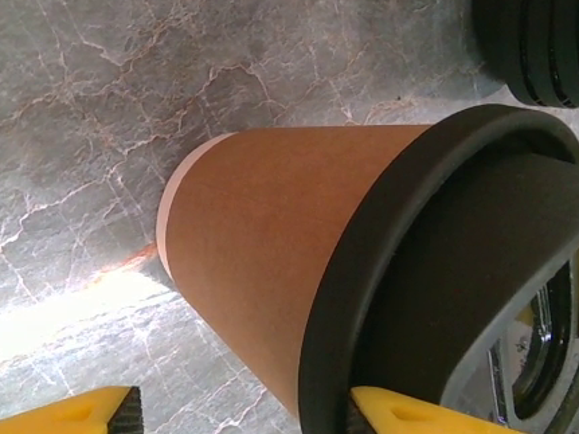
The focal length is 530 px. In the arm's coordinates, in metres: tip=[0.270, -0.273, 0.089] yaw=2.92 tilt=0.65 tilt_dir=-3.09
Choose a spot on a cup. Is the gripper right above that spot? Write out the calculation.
Cup: pixel (266, 246)
Where the gripper would land: (81, 272)
Gap right in the picture ~ 0.016 m
Gap up in the picture ~ 0.024 m
Picture right, in the arm's axes = (cos(yaw), sin(yaw)) = (cos(2.92), sin(2.92)) = (-0.976, 0.220)
Picture up, in the arm's axes = (-sin(yaw), cos(yaw)) = (-0.220, -0.976)
Move = gap right * picture right + gap up * picture up = 0.016 * (-0.976, 0.220) + 0.024 * (-0.220, -0.976) = (-0.021, -0.020) m
Goal = tip + move = (0.270, -0.273) + (-0.021, -0.020) = (0.249, -0.293) m
Distance to move = sqrt((-0.021)**2 + (-0.020)**2) = 0.029 m
Lined up (within 0.02 m)? 0.029 >= 0.02, so no
